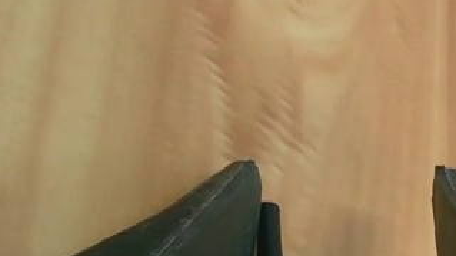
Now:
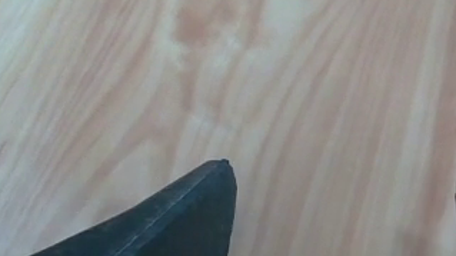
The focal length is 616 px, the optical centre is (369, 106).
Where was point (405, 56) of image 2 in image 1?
[418, 122]
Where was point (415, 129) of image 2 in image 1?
hidden
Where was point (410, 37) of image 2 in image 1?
[419, 100]
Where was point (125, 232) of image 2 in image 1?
on the gripper
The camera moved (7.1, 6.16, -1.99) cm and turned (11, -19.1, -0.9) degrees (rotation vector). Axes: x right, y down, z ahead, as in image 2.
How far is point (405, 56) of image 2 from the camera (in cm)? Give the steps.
Match in image 1: (418, 122)
Lens distortion: small
With the camera's turn undone = (418, 122) rotated by (-11, 19.1, 0.9) degrees = (642, 253)
Disparity in x = 642 - 405 = 237 px
Pixels from centre = 642 - 369 = 273 px
Depth = (focal length · move right - pixels from centre · move ahead) / disparity = (616 · 7.1 - 273 · (-1.99)) / 237 = (4373.6 - (-543.27)) / 237 = 4916.87 / 237 = 20.7 cm
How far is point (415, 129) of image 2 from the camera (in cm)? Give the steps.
Match in image 1: hidden, so can't triangulate
Depth by eye ≈ 19.8 cm
